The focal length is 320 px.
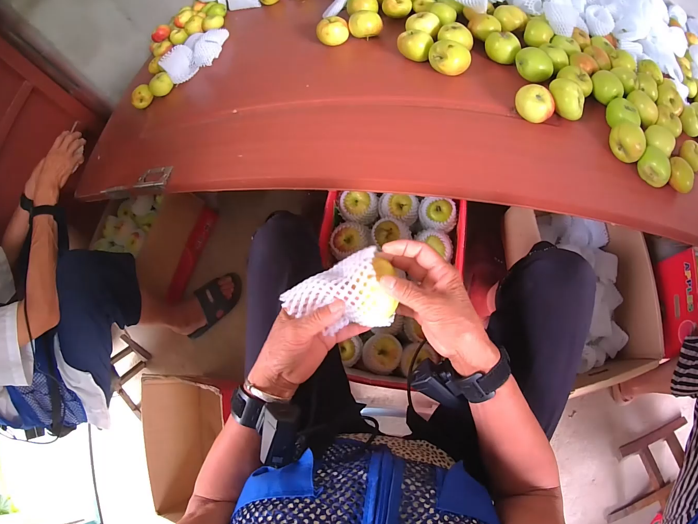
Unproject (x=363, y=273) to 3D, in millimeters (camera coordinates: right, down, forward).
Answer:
(14, 10, 299)

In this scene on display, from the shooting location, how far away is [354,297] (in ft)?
0.958

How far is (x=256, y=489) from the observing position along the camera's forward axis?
231mm

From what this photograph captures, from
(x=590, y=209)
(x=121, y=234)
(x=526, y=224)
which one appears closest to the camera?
(x=590, y=209)

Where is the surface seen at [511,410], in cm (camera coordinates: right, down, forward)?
(15.9, 14.3, 25.9)

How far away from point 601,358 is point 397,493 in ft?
1.997

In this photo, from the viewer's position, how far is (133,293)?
1.931 feet

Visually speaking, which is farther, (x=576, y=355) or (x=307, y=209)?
(x=307, y=209)

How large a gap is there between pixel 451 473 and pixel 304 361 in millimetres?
180

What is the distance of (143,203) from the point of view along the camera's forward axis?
0.730 m

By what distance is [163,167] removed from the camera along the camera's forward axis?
1.763 ft

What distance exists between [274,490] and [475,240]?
68.6 cm

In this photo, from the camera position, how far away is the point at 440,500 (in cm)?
20.4

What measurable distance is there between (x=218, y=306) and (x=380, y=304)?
696 mm

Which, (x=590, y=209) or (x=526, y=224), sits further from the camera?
(x=526, y=224)

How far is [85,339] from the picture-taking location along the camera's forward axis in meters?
0.505

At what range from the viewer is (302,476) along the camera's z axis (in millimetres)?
232

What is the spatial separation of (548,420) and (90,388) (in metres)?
0.868

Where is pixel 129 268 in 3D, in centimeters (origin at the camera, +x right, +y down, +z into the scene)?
(-48.0, 0.6, 57.8)

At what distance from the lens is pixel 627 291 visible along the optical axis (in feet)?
1.664

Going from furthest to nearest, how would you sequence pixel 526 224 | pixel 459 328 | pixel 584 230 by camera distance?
pixel 584 230
pixel 526 224
pixel 459 328

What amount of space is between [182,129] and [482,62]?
23.50 inches

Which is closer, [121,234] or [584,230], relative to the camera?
[584,230]
